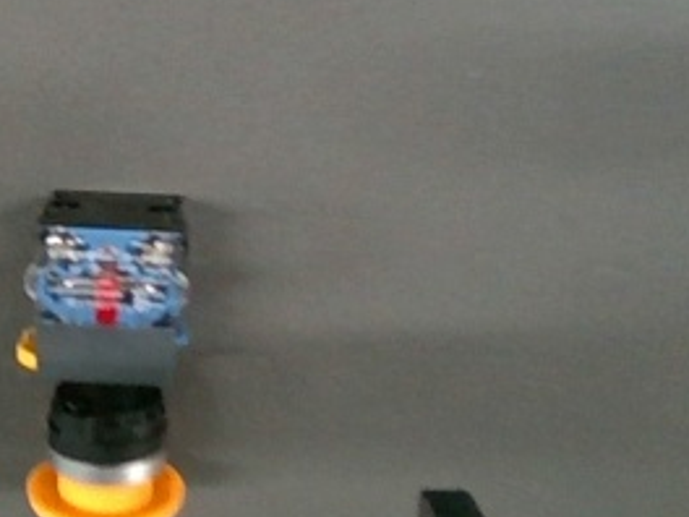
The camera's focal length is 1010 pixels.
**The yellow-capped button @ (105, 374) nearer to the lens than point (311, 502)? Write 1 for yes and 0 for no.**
1

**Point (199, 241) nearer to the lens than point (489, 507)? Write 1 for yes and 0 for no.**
1

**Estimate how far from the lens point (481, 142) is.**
It's about 26 centimeters away.

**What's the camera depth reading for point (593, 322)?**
Close to 28 centimeters.

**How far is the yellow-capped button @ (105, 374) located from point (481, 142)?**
I'd say 11 centimeters.

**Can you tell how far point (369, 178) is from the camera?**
I'd estimate 26 centimeters.

